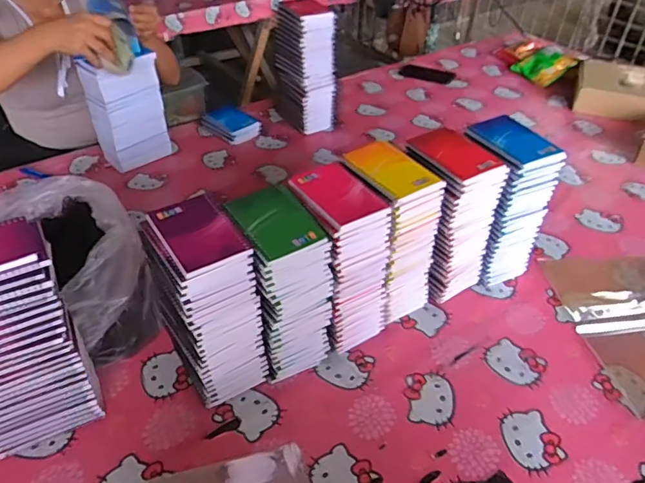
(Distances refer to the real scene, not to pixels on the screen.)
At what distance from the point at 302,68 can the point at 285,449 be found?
88.2cm

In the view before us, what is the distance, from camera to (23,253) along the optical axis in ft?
1.783

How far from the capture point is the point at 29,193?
91.7cm

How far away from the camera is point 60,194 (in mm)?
930

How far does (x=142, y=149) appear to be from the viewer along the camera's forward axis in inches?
46.52

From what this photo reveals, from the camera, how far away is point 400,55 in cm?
250.2

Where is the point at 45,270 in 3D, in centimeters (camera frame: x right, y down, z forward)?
(-29.6, 3.1, 54.8)

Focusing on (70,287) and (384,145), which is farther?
(384,145)

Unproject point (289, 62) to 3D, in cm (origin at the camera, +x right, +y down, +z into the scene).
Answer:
(-8.1, -43.7, 124.8)

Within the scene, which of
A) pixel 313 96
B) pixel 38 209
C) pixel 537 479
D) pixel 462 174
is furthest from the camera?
pixel 313 96

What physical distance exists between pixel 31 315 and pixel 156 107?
720 millimetres

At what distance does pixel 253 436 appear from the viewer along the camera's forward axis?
692 mm

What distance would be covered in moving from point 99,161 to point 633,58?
1.704 metres

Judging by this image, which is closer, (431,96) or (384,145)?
(384,145)

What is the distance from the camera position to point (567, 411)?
730 millimetres

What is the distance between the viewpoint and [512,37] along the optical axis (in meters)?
1.891

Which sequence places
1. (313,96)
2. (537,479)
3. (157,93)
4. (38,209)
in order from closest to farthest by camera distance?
(537,479)
(38,209)
(157,93)
(313,96)

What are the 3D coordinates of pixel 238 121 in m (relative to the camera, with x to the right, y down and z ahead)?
(-0.214, -0.306, 1.305)

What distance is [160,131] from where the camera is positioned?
3.931ft

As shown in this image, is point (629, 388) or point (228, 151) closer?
point (629, 388)

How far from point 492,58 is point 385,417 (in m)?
1.406

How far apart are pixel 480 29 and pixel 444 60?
78.7cm

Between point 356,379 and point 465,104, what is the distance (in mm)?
977
